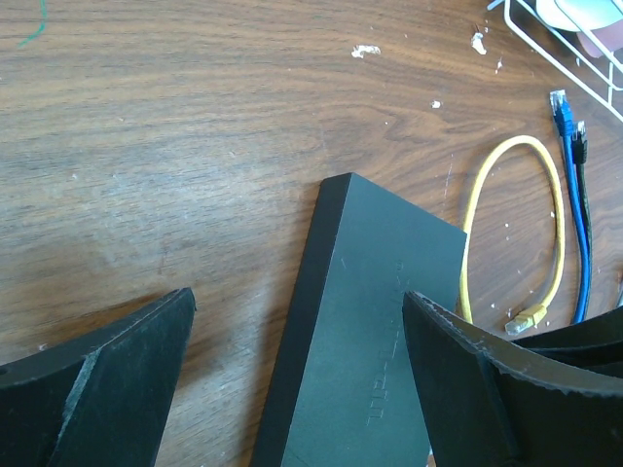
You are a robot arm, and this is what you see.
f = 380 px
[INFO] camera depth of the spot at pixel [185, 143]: 166 mm
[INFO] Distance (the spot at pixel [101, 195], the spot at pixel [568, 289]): 410 mm
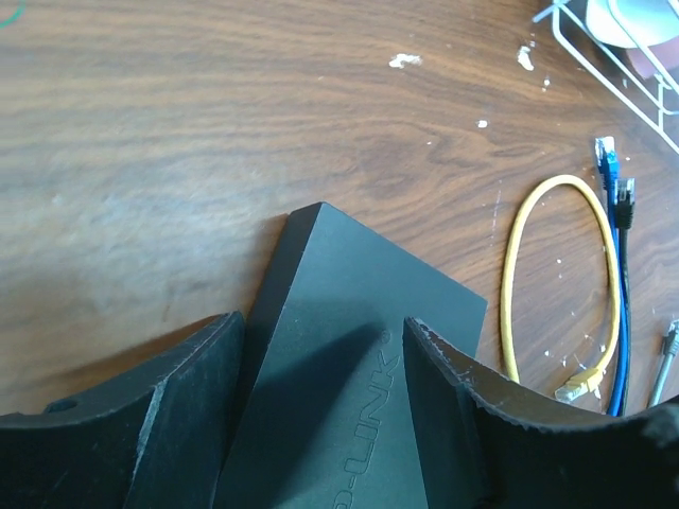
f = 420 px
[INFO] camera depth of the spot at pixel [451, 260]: 227 mm
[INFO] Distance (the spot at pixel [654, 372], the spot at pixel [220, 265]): 443 mm
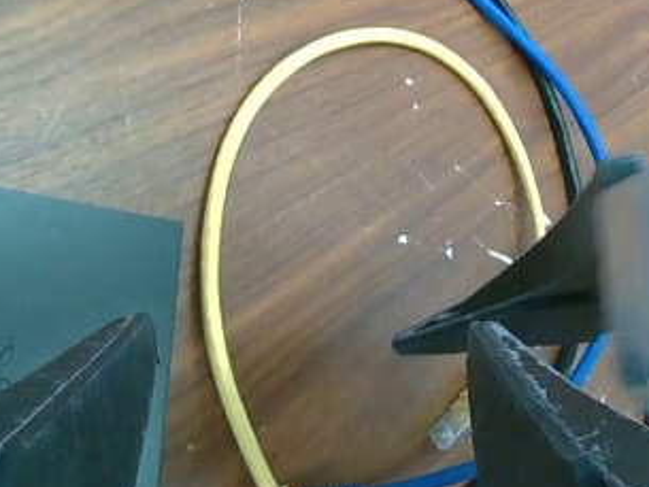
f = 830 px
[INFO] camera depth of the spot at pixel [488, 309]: 248 mm
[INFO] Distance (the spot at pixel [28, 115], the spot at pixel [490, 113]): 206 mm
